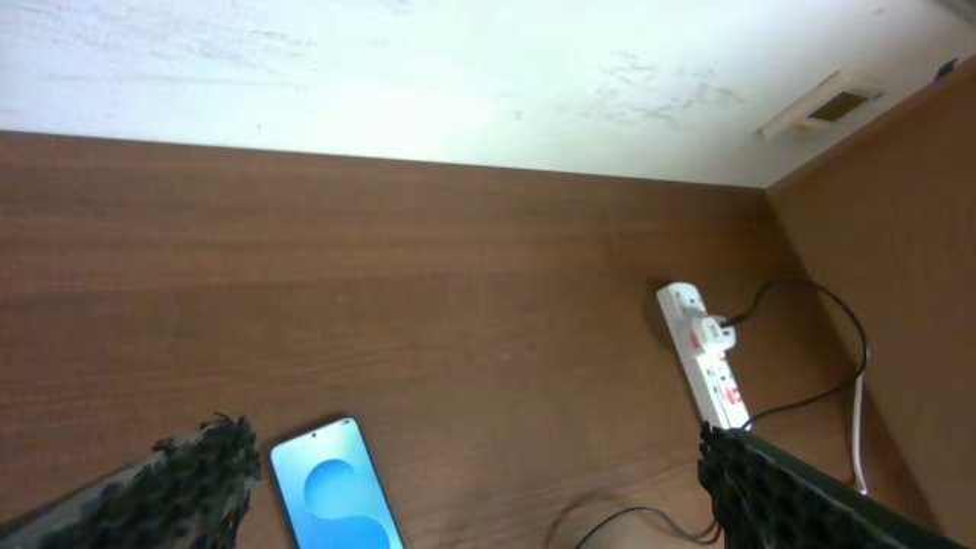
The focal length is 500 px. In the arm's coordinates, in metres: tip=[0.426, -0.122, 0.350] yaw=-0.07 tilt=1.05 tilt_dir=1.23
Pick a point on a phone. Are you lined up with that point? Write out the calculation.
Phone: pixel (340, 516)
Where the gripper would land, going straight down: (285, 532)
Error right in the picture ≈ 0.039 m
Error up in the picture ≈ 0.014 m
Picture right, in the arm's axes = (cos(yaw), sin(yaw)) = (cos(-0.07), sin(-0.07)) = (0.998, -0.070)
Picture up, in the arm's axes = (-sin(yaw), cos(yaw)) = (0.070, 0.998)
Move = error right × picture right + error up × picture up = 0.039 × (0.998, -0.070) + 0.014 × (0.070, 0.998) = (0.040, 0.011) m
New position = tip + move = (0.426, -0.122) + (0.040, 0.011) = (0.466, -0.111) m
Length of the move = √(0.040² + 0.011²) = 0.041 m
Lined up (within 0.02 m)? 0.041 ≥ 0.02, so no
